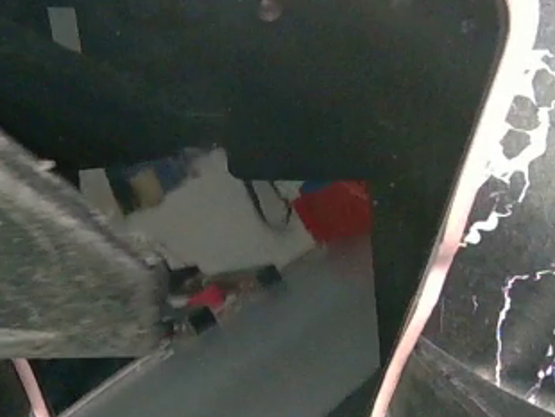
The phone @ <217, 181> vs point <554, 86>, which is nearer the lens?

The phone @ <217, 181>

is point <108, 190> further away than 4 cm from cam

Yes

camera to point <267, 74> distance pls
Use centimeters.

Around 8.6 cm

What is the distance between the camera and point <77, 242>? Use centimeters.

Around 7.9 cm

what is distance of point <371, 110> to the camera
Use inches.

Around 3.6 in

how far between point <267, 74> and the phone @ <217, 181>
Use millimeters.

Around 21 mm

